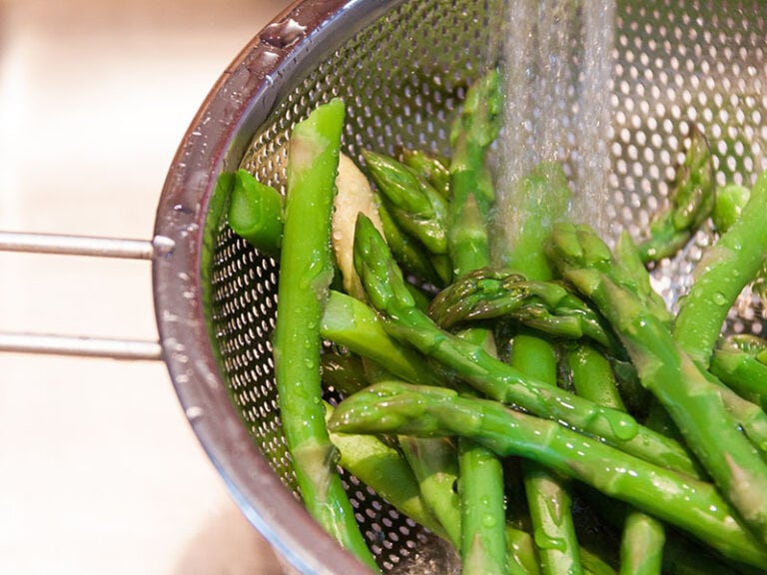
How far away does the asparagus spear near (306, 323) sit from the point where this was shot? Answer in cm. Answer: 30.3
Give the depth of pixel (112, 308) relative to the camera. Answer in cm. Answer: 41.1
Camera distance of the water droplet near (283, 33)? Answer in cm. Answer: 32.2
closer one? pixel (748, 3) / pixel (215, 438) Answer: pixel (215, 438)
